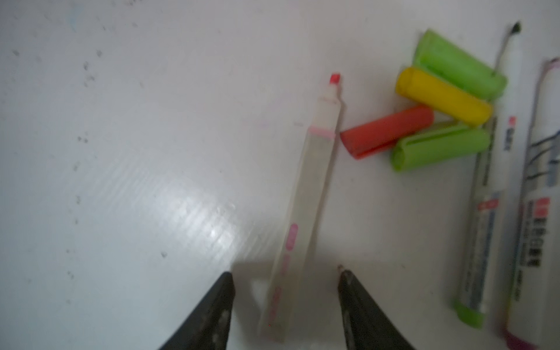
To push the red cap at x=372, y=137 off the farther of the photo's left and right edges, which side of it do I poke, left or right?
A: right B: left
A
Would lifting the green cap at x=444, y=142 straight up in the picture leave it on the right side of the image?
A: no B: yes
B
